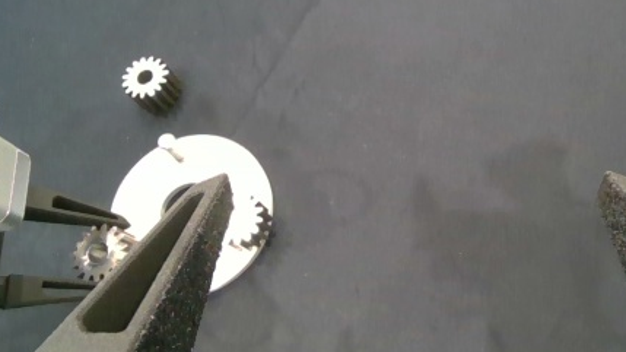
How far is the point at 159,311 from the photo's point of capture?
0.08m

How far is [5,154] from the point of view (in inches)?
10.55

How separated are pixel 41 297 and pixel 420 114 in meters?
0.32

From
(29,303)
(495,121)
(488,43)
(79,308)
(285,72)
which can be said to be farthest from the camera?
(285,72)

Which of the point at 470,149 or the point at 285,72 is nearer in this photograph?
the point at 470,149

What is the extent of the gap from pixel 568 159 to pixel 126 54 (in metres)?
0.42

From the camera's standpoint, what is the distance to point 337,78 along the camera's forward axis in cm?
43.3

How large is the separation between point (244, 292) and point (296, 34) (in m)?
0.24

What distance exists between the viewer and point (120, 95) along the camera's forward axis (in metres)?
0.48

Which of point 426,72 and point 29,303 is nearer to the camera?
point 29,303

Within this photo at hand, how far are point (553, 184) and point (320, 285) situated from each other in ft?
0.66

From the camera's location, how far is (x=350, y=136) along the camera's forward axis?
0.41 meters

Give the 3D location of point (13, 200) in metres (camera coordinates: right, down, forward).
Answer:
(-0.156, 0.014, 0.269)

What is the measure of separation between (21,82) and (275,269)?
0.33 m

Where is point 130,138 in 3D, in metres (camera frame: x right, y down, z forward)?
(-0.164, -0.034, 0.458)

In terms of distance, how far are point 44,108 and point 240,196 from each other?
0.23 m

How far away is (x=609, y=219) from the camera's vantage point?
0.11 meters

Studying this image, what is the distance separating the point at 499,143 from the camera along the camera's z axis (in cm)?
37.5

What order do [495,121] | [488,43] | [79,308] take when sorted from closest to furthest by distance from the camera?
[79,308]
[495,121]
[488,43]

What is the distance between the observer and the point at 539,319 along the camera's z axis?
12.57 inches

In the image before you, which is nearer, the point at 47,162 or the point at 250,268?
the point at 250,268

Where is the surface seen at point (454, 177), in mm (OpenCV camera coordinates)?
(115, 1, 373)

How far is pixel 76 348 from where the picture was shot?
7.7cm
